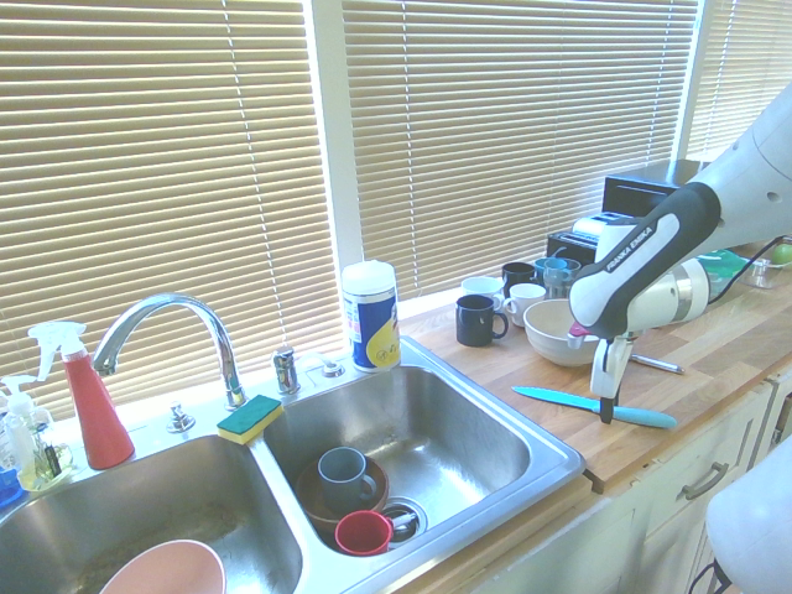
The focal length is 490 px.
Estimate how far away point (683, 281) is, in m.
0.619
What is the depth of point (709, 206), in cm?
47.0
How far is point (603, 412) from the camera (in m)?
0.816
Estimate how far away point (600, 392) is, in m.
0.737
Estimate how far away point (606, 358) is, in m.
0.713
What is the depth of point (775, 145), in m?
0.419
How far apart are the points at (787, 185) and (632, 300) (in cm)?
20.0
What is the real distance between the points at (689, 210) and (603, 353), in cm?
28.1
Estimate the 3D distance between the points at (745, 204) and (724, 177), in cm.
3.3
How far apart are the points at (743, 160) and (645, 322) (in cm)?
23.5
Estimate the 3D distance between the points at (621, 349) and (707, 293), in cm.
14.7
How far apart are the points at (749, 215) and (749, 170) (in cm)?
4.2
